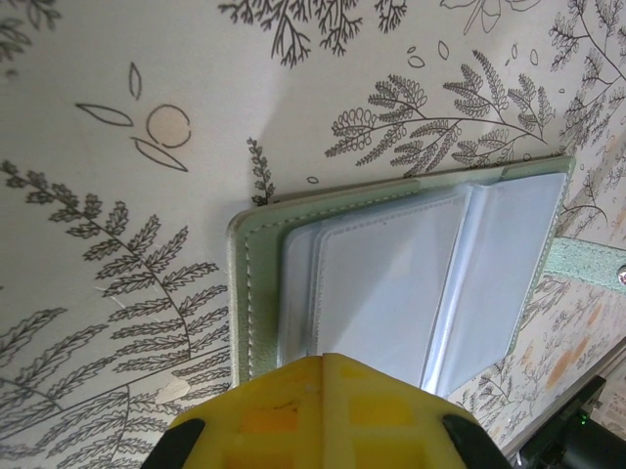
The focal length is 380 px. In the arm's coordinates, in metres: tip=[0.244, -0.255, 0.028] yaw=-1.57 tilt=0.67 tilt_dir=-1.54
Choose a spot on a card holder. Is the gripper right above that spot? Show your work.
Card holder: pixel (396, 258)
Where the gripper would land: (291, 344)
Gap right in the image ≈ 0.030 m
Gap up in the image ≈ 0.021 m
Image right, in the arm's axes = (cos(yaw), sin(yaw)) = (cos(-1.57), sin(-1.57)) = (0.001, -1.000)
Image up, in the arm's axes = (-sin(yaw), cos(yaw)) = (1.000, 0.001)
Move = gap right × image right + gap up × image up = 0.030 × (0.001, -1.000) + 0.021 × (1.000, 0.001) = (0.021, -0.030) m
Goal = tip + move = (0.244, -0.255) + (0.021, -0.030) = (0.265, -0.285) m
Length of the move = √(0.021² + (-0.030)²) = 0.037 m
Lined up (within 0.02 m)? 0.037 ≥ 0.02, so no
